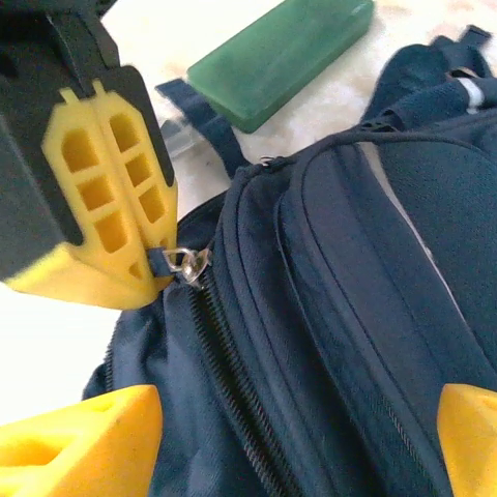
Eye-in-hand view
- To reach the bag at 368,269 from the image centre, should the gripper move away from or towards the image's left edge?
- Away from.
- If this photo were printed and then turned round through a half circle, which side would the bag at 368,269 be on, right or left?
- Left.
